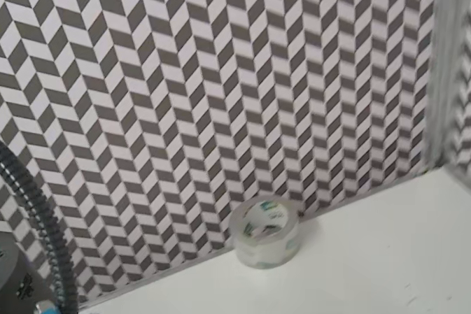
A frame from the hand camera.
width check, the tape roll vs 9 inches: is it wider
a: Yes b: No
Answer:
b
